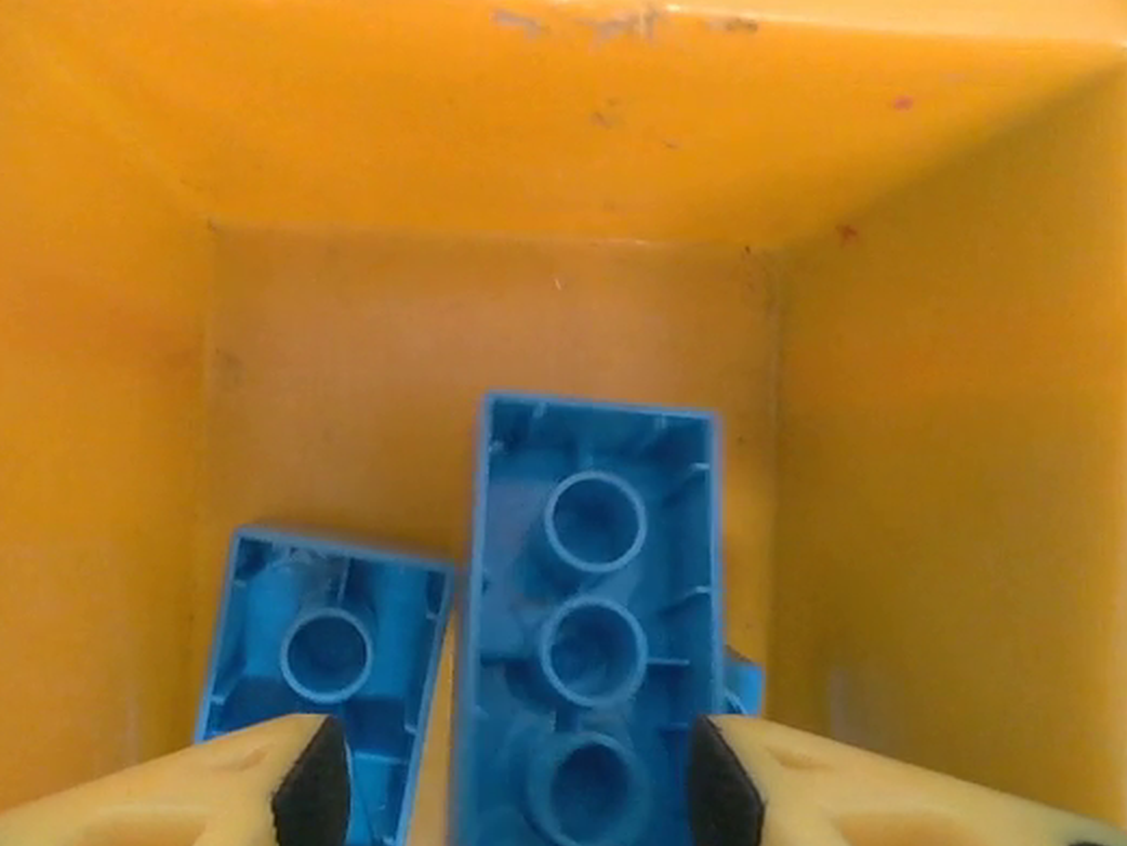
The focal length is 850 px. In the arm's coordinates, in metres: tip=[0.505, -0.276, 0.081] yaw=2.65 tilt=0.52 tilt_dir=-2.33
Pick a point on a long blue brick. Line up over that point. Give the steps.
Long blue brick: pixel (589, 654)
Going straight down, the gripper lands at: (502, 728)
Offset right in the picture ~ 0.011 m
Offset up in the picture ~ 0.009 m
Picture right, in the arm's axes = (cos(yaw), sin(yaw)) = (cos(2.65), sin(2.65)) = (-0.882, 0.472)
Picture up, in the arm's axes = (-sin(yaw), cos(yaw)) = (-0.472, -0.882)
Move = offset right * picture right + offset up * picture up = 0.011 * (-0.882, 0.472) + 0.009 * (-0.472, -0.882) = (-0.014, -0.003) m
Target = tip + move = (0.505, -0.276) + (-0.014, -0.003) = (0.491, -0.279) m
Length of the move = sqrt((-0.014)**2 + (-0.003)**2) = 0.014 m
Lined up before the move (within 0.02 m)? 0.014 < 0.02, so yes
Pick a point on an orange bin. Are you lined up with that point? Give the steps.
Orange bin: pixel (913, 459)
Going straight down, the gripper lands at: (502, 728)
Offset right in the picture ~ 0.053 m
Offset up in the picture ~ 0.033 m
Picture right, in the arm's axes = (cos(yaw), sin(yaw)) = (cos(2.65), sin(2.65)) = (-0.882, 0.472)
Picture up, in the arm's axes = (-sin(yaw), cos(yaw)) = (-0.472, -0.882)
Move = offset right * picture right + offset up * picture up = 0.053 * (-0.882, 0.472) + 0.033 * (-0.472, -0.882) = (-0.062, -0.004) m
Target = tip + move = (0.505, -0.276) + (-0.062, -0.004) = (0.443, -0.280) m
Length of the move = sqrt((-0.062)**2 + (-0.004)**2) = 0.062 m
Lined up (within 0.02 m)? 0.062 >= 0.02, so no
